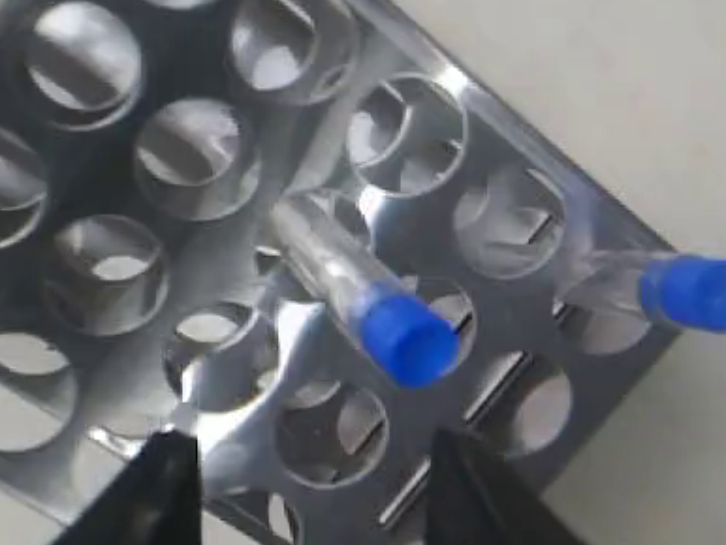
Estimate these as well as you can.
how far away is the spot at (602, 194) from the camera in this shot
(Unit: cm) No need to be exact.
Approx. 17cm.
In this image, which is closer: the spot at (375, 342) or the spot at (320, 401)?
The spot at (375, 342).
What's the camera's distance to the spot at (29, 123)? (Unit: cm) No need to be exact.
Approx. 15cm.
